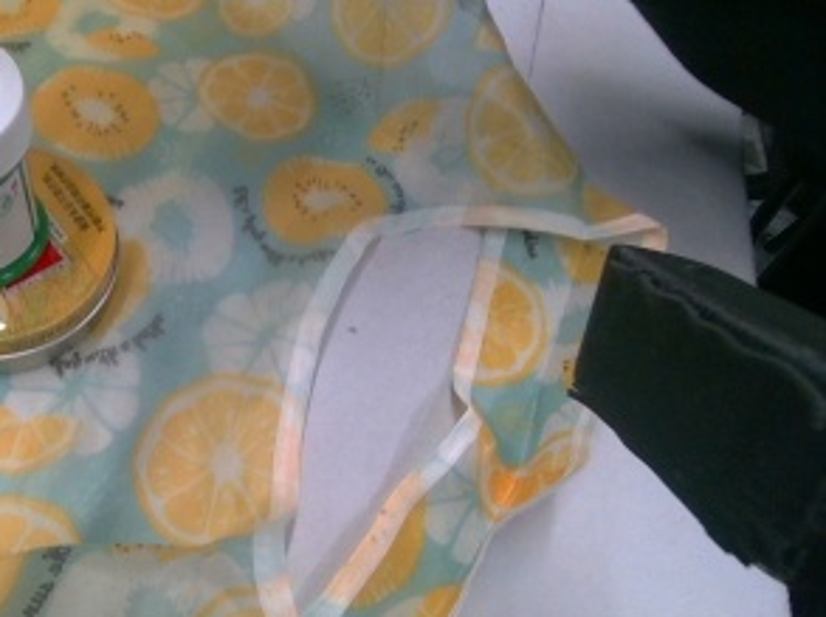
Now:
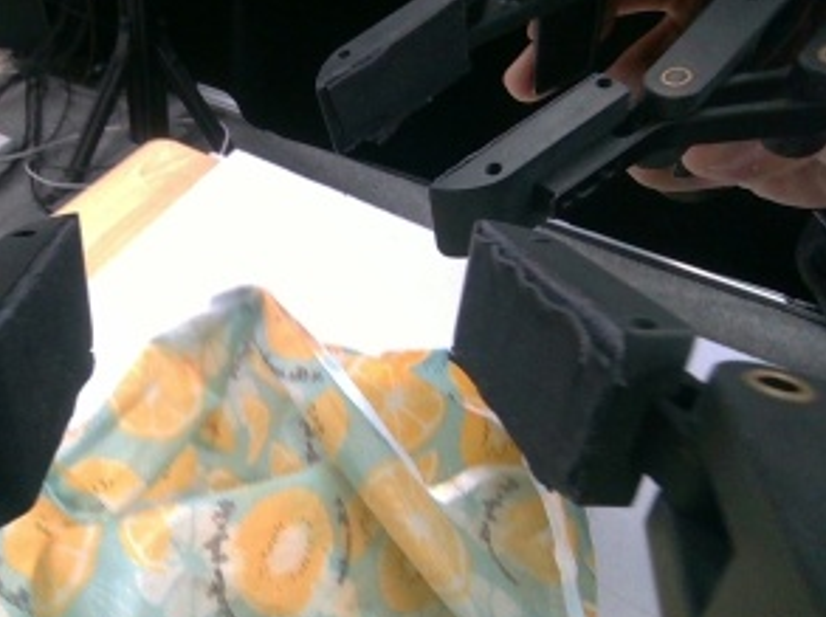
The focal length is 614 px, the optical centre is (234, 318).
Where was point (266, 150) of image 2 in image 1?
out of view
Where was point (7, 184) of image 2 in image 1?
out of view
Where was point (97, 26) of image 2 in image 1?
out of view
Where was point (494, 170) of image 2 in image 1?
moved
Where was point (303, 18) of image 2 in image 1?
out of view
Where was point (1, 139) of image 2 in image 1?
out of view
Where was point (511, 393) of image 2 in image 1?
on the gripper
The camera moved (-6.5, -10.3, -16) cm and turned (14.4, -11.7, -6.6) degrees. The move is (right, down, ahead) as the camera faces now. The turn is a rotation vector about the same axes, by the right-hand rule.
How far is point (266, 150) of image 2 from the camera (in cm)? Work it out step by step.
Same point in image 1: out of view, so can't triangulate
Estimated depth ≈ 170.2 cm
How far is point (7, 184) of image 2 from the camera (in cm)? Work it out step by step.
Same point in image 1: out of view, so can't triangulate
Estimated depth ≈ 160.4 cm
